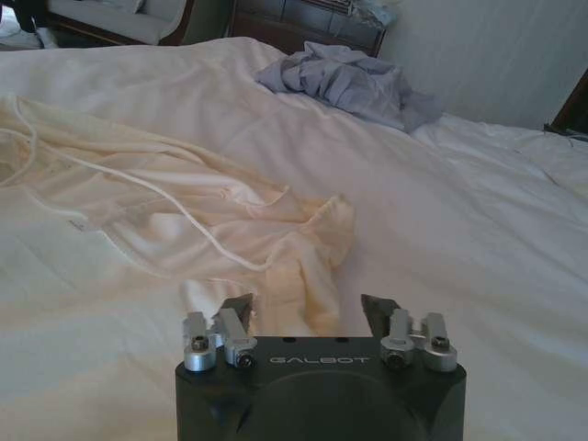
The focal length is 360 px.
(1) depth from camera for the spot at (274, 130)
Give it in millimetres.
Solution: Approximately 570 mm.
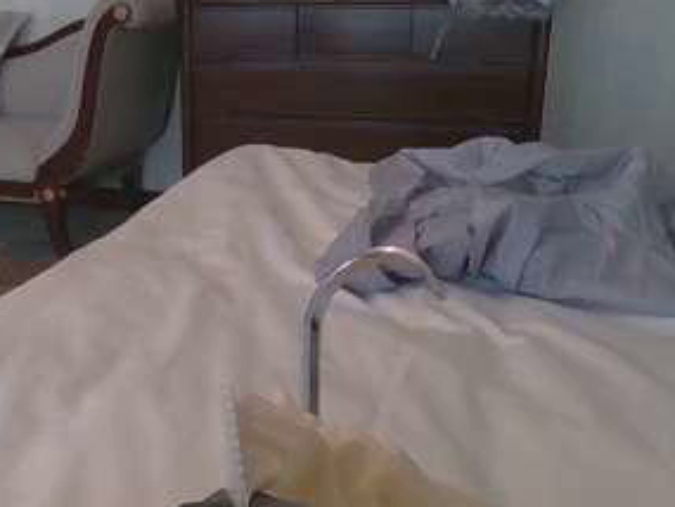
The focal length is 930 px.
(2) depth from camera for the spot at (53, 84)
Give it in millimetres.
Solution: Approximately 3478 mm.
